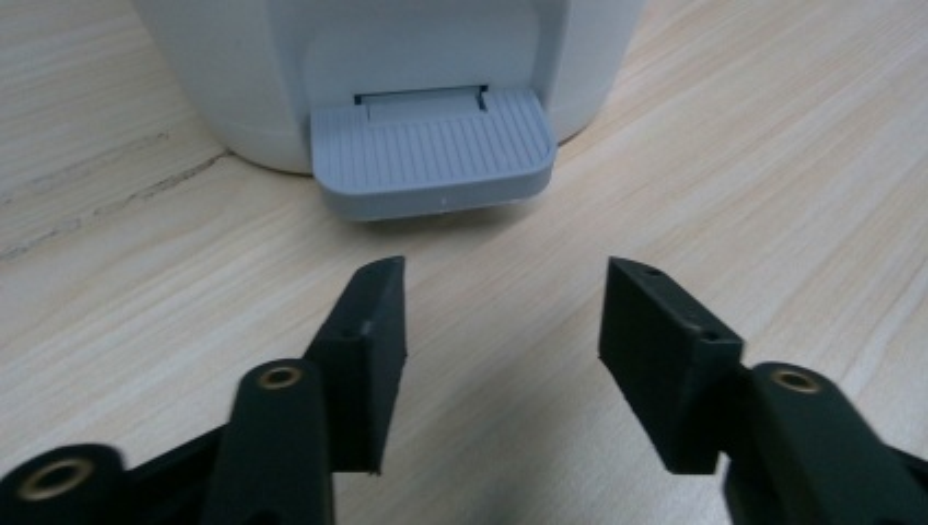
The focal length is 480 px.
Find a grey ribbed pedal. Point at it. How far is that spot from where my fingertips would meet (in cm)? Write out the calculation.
Where the fingertips would meet: at (504, 294), depth ≈ 11.4 cm
Grey ribbed pedal: at (432, 154), depth ≈ 13.0 cm
Ahead = object depth − fingertip depth = 13.0 − 11.4 = 1.6 cm
Right of the fingertips ≈ -1.8 cm
Down from the fingertips ≈ -3.7 cm
Distance = √(ahead² + right² + down²) = √(1.6² + (-1.8)² + (-3.7)²) = 4.4 cm
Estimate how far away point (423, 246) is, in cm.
15.0
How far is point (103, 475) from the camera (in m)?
0.051
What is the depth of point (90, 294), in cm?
13.5
